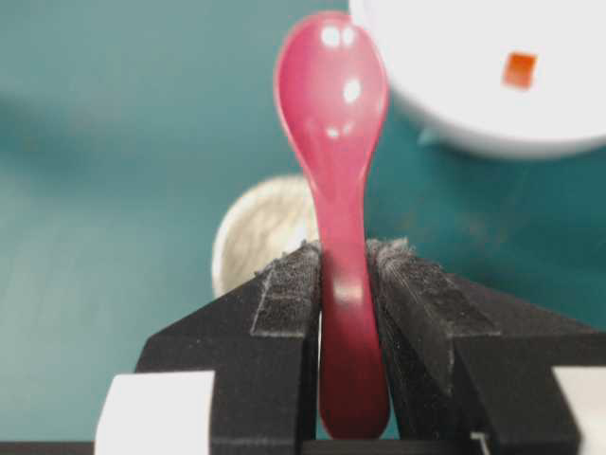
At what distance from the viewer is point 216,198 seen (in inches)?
11.91

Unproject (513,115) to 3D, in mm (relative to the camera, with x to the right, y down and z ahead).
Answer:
(105, -60, 302)

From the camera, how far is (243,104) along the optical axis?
330mm

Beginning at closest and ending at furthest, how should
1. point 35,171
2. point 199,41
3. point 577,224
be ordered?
point 577,224 → point 35,171 → point 199,41

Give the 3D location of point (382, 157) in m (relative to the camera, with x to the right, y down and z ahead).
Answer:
(0.041, -0.039, 0.307)

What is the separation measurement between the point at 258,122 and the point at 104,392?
153 millimetres

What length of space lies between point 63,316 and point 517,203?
0.216m

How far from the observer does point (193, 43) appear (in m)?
0.354

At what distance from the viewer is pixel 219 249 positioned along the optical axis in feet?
0.849

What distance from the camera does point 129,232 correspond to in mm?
296

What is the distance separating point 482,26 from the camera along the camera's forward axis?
1.073 feet

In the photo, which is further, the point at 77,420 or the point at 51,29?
the point at 51,29

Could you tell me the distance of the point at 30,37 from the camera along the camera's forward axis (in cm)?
36.4

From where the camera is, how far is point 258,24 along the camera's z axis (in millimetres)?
358

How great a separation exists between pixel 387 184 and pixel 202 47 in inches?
5.45

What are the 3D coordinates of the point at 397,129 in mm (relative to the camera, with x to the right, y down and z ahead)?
(50, -55, 315)

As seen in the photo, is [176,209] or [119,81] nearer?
[176,209]

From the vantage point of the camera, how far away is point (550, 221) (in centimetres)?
28.6

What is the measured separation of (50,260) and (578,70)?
27.5 centimetres

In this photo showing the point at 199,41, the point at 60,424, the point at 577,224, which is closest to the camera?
the point at 60,424

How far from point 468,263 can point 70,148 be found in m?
0.209

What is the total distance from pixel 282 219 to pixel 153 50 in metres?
0.148
